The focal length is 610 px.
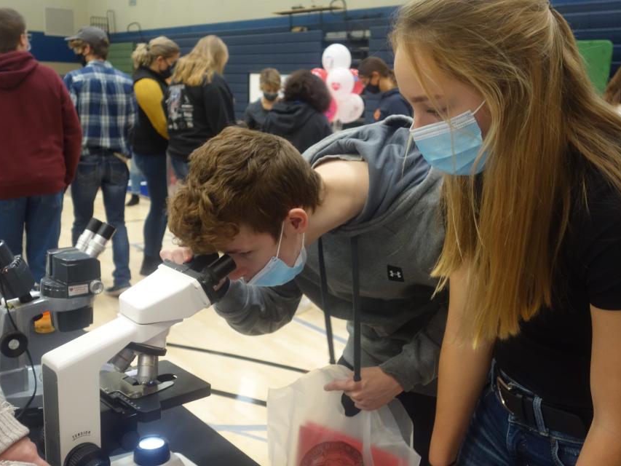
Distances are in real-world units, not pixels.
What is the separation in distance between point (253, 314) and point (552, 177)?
72cm

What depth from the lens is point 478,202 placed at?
3.35ft

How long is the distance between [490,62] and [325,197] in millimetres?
416

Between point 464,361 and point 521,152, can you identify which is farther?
point 464,361

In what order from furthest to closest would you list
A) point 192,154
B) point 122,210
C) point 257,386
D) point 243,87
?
point 243,87, point 122,210, point 257,386, point 192,154

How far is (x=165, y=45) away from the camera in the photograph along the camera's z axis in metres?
3.91

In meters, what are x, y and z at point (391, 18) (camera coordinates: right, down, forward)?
(0.14, -0.38, 1.09)

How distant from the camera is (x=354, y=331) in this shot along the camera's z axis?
1.22 meters

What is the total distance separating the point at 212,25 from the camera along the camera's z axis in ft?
30.2

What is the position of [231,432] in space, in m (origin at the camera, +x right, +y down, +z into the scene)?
(-0.30, 0.75, 2.30)

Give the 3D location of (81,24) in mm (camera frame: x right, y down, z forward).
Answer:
(-4620, -4202, 12229)

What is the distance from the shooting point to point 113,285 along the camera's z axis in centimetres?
383

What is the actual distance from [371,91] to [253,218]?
12.6 feet

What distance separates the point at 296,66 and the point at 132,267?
4.03 metres

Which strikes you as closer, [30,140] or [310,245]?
[310,245]

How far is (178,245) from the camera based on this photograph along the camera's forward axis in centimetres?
112

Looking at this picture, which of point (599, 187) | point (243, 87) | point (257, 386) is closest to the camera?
point (599, 187)

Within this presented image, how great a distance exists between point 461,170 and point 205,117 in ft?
9.89

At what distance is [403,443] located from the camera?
1214mm

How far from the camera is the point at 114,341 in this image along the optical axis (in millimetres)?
880

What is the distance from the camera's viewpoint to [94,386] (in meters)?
0.89

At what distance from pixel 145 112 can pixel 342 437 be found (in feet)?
10.4
